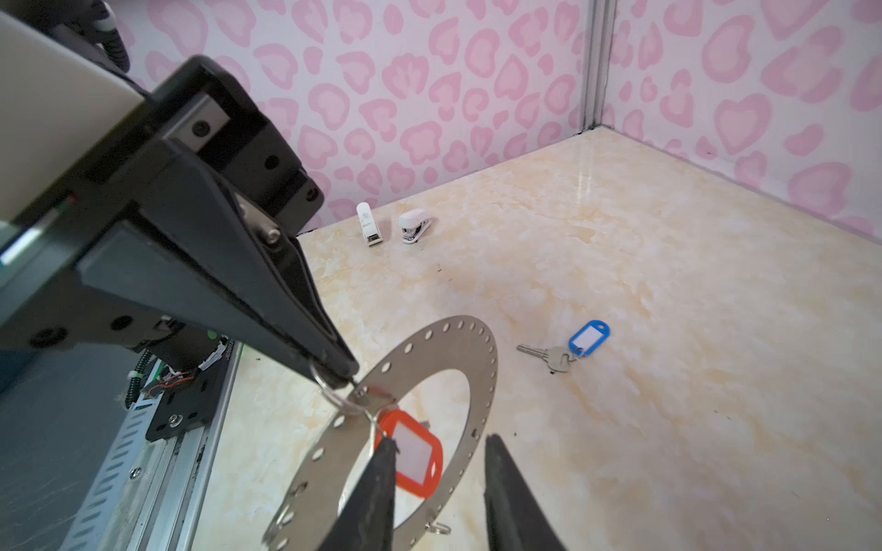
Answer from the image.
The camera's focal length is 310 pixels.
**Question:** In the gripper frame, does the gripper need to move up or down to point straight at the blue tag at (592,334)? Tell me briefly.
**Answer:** Go down.

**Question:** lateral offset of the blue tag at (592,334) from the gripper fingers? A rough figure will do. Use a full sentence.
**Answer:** The side-to-side move that centers the gripper on the blue tag at (592,334) is 16 cm to the right.

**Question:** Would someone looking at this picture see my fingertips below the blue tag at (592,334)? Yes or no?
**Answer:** Yes.

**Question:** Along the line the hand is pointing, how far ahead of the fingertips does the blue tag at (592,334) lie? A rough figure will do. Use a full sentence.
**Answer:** The forward distance from the fingertips along the gripper's axis to the blue tag at (592,334) is 19 cm.

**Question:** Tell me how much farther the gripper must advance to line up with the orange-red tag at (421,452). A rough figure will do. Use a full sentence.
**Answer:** The forward distance from the fingertips along the gripper's axis to the orange-red tag at (421,452) is 2 cm.

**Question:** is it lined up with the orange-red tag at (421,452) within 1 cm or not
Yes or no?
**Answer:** no

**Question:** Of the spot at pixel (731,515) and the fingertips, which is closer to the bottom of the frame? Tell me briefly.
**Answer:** The spot at pixel (731,515) is closer to the bottom edge than the fingertips.

